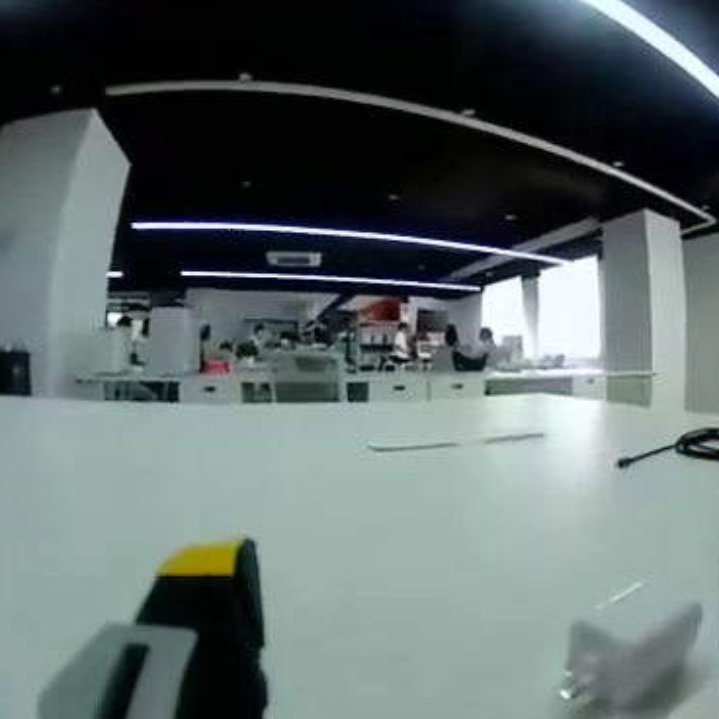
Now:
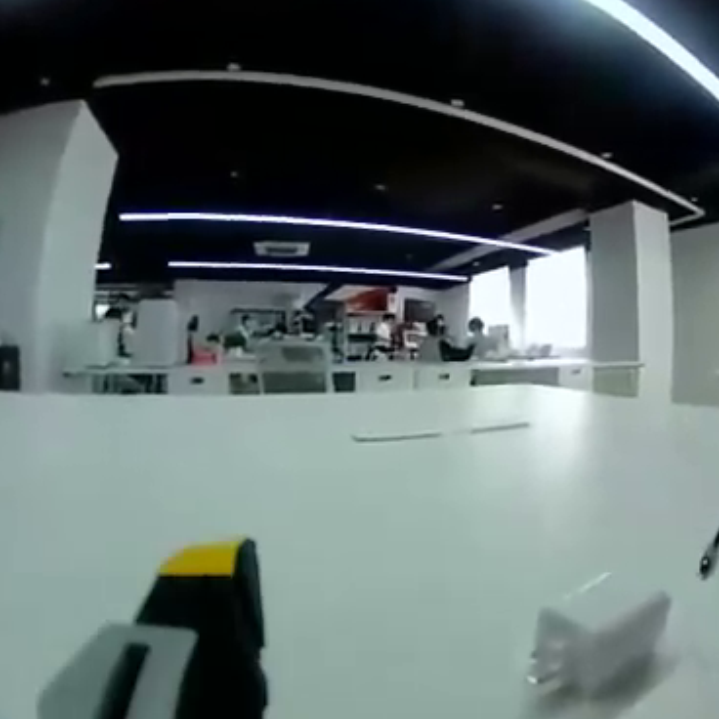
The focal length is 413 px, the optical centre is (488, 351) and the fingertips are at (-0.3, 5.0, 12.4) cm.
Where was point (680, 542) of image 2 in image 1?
[705, 552]
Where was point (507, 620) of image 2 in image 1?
[533, 632]
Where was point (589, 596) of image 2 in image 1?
[621, 607]
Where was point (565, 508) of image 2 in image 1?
[585, 518]
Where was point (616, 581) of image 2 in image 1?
[647, 591]
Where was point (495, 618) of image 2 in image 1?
[521, 630]
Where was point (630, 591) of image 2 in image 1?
[662, 602]
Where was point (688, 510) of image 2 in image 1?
[709, 521]
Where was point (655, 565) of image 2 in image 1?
[683, 575]
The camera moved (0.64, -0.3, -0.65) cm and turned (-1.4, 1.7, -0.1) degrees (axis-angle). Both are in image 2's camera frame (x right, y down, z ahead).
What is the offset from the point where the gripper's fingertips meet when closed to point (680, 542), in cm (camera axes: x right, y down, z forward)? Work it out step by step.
Match in image 1: (705, 552)
Lens distortion: too large to triangulate
Depth: about 24.5 cm
Right of the camera: about 13.5 cm
Down from the camera: about 13.4 cm
From the fingertips = (right, down, depth) - fingertips = (13.5, 13.4, 24.5) - (-0.3, 5.0, 12.4) = (13.8, 8.4, 12.1) cm
Between the fingers? no
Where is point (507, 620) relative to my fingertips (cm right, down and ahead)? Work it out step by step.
Match in image 1: (533, 632)
Lens distortion: too large to triangulate
Depth: about 17.6 cm
Right of the camera: about 0.9 cm
Down from the camera: about 13.6 cm
From the fingertips = (right, down, depth) - fingertips = (0.9, 13.6, 17.6) - (-0.3, 5.0, 12.4) = (1.2, 8.6, 5.2) cm
Between the fingers? no
